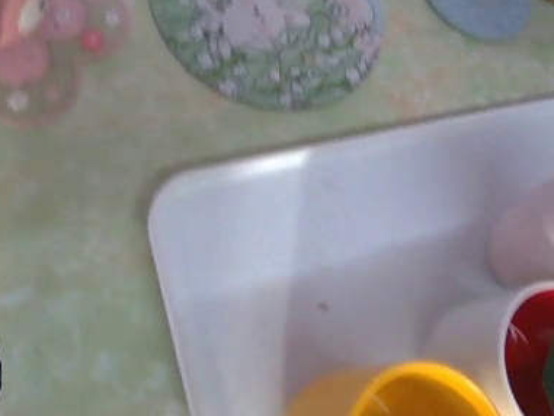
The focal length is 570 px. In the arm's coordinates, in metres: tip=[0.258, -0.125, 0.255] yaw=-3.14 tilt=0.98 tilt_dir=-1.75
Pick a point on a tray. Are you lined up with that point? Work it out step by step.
Tray: at (313, 259)
Spot straight below the gripper: (152, 377)
Gap right in the image: about 0.091 m
Gap up in the image: about 0.071 m
Image right, in the arm's axes = (cos(yaw), sin(yaw)) = (cos(-3.14), sin(-3.14)) = (-1.000, -0.002)
Image up, in the arm's axes = (-sin(yaw), cos(yaw)) = (0.002, -1.000)
Move = gap right * image right + gap up * image up = 0.091 * (-1.000, -0.002) + 0.071 * (0.002, -1.000) = (-0.091, -0.071) m
Target = tip + move = (0.258, -0.125) + (-0.091, -0.071) = (0.167, -0.196) m
Length of the move = sqrt((-0.091)^2 + (-0.071)^2) = 0.115 m
Lined up (within 0.02 m)? 0.115 >= 0.02, so no
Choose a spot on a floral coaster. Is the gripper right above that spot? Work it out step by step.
Floral coaster: at (268, 12)
Spot straight below the gripper: (152, 377)
Gap right in the image: about 0.058 m
Gap up in the image: about 0.251 m
Image right, in the arm's axes = (cos(yaw), sin(yaw)) = (cos(-3.14), sin(-3.14)) = (-1.000, -0.002)
Image up, in the arm's axes = (-sin(yaw), cos(yaw)) = (0.002, -1.000)
Move = gap right * image right + gap up * image up = 0.058 * (-1.000, -0.002) + 0.251 * (0.002, -1.000) = (-0.057, -0.251) m
Target = tip + move = (0.258, -0.125) + (-0.057, -0.251) = (0.201, -0.376) m
Length of the move = sqrt((-0.057)^2 + (-0.251)^2) = 0.257 m
Lined up (within 0.02 m)? 0.257 >= 0.02, so no
